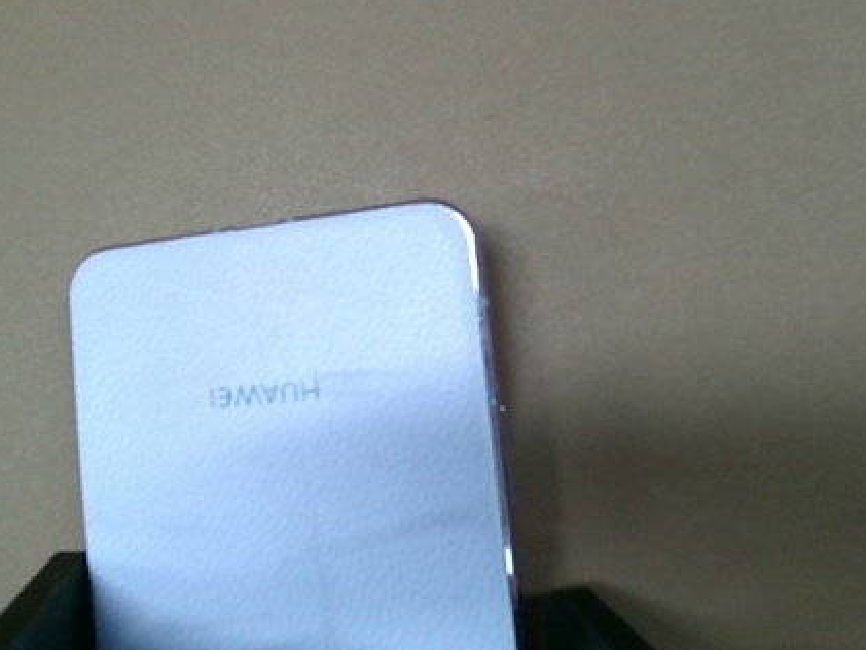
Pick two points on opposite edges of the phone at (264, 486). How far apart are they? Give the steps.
Actual size ≈ 7.3 cm
Endpoints: (84, 501), (502, 467)
Apparent size = √((502 − 84)² + (501 − 467)²) = 419 px
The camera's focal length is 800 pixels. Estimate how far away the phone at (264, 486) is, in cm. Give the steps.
Depth = focal length × actual size ÷ apparent size = 800 × 7.3 ÷ 419 = 13.9 cm
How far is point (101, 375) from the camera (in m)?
0.141
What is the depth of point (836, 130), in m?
0.137
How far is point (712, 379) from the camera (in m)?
0.137
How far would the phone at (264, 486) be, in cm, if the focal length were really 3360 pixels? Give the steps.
Depth = focal length × actual size ÷ apparent size = 3360 × 7.3 ÷ 419 = 58.5 cm
